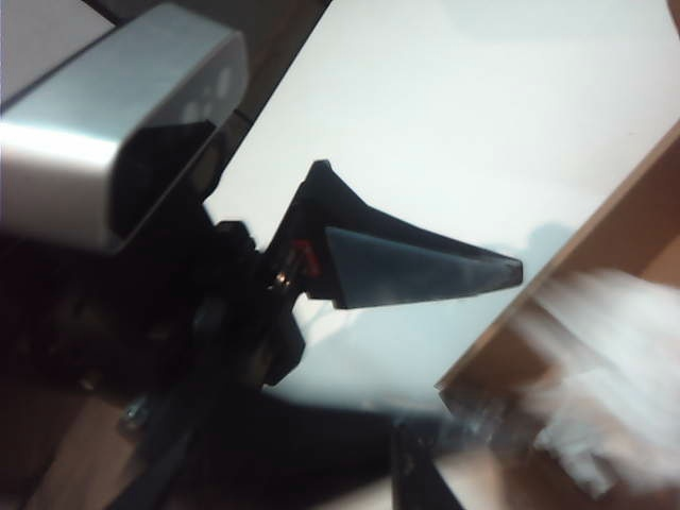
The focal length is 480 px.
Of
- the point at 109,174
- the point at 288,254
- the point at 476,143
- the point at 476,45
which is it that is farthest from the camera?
the point at 476,45

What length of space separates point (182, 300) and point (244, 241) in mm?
34

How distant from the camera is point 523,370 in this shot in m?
0.26

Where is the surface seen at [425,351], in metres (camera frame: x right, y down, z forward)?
(0.058, 0.071, 0.351)

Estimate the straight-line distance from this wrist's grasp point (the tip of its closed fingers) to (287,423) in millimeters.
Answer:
25

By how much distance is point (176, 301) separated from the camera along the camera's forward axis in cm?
15.2

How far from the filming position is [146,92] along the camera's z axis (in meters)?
0.09

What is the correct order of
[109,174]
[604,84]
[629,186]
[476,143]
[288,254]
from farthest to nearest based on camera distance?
1. [476,143]
2. [604,84]
3. [629,186]
4. [288,254]
5. [109,174]

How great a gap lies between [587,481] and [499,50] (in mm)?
361

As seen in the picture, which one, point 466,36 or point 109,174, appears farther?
point 466,36

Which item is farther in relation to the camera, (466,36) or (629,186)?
(466,36)

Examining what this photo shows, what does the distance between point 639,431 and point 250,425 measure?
0.19 m

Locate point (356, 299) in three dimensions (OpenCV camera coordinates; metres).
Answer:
(0.004, 0.019, 0.197)

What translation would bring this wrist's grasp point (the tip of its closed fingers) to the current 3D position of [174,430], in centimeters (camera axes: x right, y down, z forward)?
(-3.1, 0.4, 1.7)

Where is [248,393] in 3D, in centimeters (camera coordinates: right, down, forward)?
(-2.4, 3.5, 12.0)

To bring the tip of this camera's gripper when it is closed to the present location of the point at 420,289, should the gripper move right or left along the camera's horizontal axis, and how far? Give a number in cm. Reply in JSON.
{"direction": "right", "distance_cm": 3.6}

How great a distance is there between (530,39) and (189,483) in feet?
1.44

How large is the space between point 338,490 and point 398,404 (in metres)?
0.23

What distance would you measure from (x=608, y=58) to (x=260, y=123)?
579 millimetres

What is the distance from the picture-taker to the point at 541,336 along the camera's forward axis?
251mm

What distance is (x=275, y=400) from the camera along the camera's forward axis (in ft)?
0.40

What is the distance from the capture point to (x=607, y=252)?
0.24 metres

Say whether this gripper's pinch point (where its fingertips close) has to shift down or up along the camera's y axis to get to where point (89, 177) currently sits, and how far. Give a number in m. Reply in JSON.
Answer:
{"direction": "up", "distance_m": 0.051}

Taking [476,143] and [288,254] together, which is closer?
[288,254]

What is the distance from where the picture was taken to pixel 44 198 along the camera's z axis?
9.6cm

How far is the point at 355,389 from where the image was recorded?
384mm

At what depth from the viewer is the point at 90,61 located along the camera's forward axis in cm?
9.3
